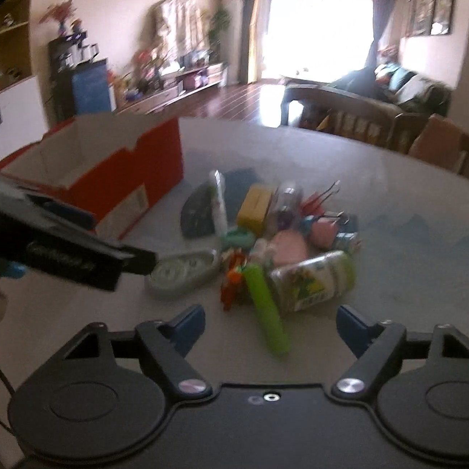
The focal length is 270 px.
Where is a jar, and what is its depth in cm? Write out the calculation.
Pixel: (319, 279)
Edges: (306, 259), (320, 302)
Size in pixels = √((320 − 306)² + (302 − 259)²) = 45 px
Actual size ≈ 4.2 cm
Depth = focal length × actual size ÷ size in pixels = 270 × 4.2 ÷ 45 = 25.2 cm
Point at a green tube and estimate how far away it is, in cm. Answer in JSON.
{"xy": [267, 311], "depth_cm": 23.1}
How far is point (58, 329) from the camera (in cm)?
20.2
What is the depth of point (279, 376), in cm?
21.5
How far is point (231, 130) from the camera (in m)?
0.59
